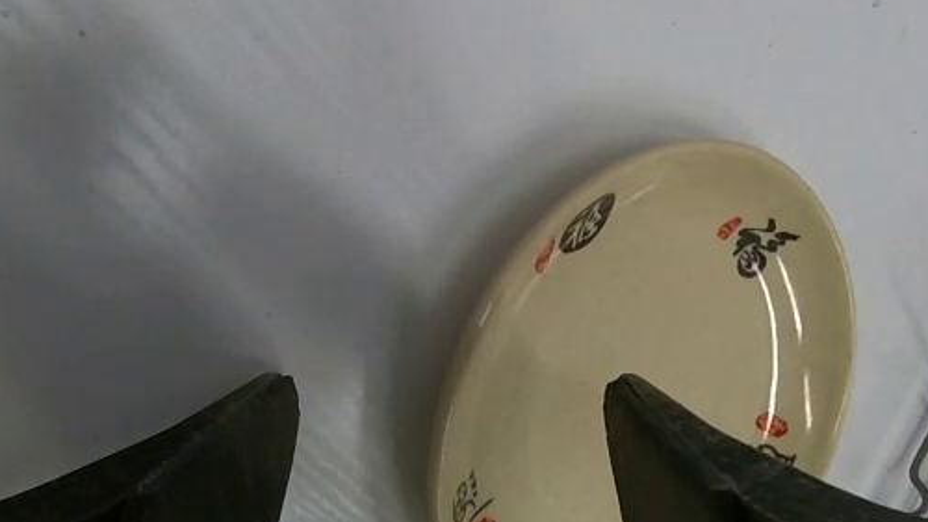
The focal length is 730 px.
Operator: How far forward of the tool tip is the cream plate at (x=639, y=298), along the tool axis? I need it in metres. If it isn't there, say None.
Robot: Approximately 0.041 meters.
